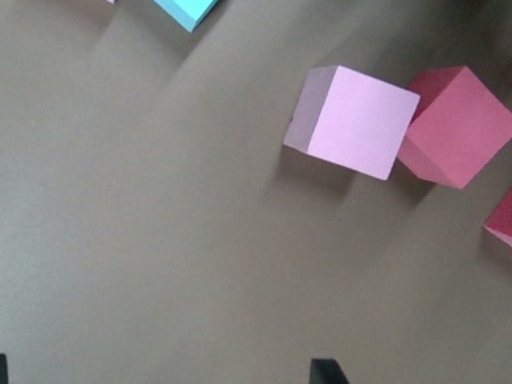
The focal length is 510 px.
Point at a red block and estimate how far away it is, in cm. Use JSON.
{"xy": [459, 126], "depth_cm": 33.9}
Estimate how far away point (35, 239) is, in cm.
39.8
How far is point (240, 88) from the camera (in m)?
0.387
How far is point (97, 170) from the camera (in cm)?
39.2
